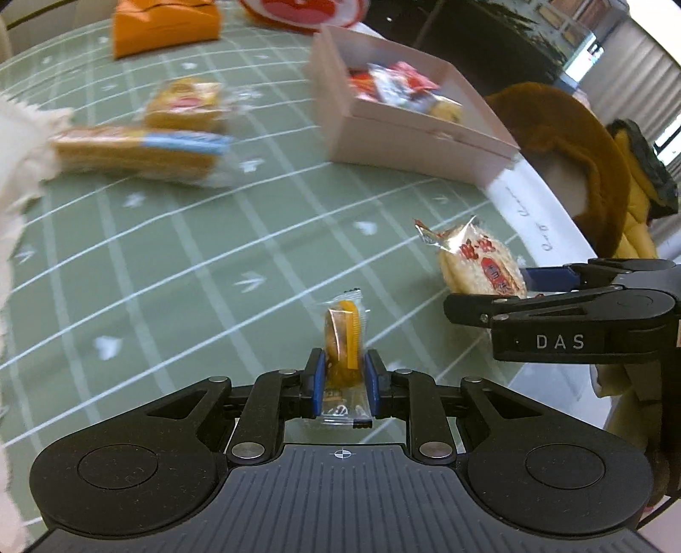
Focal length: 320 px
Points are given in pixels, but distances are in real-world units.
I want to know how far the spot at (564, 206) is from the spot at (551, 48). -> 164.2cm
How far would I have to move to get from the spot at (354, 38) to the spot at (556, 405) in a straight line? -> 46.5cm
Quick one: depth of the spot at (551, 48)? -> 123.9cm
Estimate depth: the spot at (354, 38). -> 31.4cm
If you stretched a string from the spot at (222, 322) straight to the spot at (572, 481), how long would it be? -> 17.9cm
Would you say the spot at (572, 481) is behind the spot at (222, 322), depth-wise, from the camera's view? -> No
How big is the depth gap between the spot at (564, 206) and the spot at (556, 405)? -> 36.6cm
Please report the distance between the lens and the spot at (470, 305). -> 17.1cm
